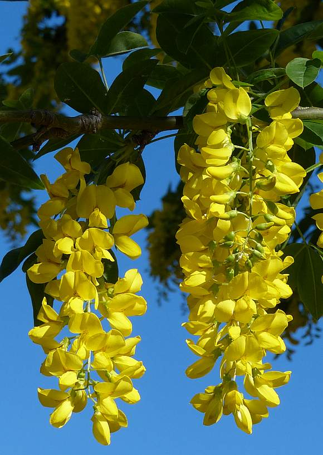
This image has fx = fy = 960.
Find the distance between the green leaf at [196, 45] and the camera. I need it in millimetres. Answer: Depth: 563 mm.
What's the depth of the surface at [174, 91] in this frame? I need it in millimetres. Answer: Its depth is about 561 mm.
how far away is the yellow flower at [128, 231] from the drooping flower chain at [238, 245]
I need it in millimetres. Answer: Roughly 70 mm in a straight line.
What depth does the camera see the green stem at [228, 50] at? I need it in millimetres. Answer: Its depth is about 565 mm.
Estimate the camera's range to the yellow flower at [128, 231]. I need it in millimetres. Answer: The depth is 533 mm.
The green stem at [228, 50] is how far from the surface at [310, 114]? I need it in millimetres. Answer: Just about 62 mm.
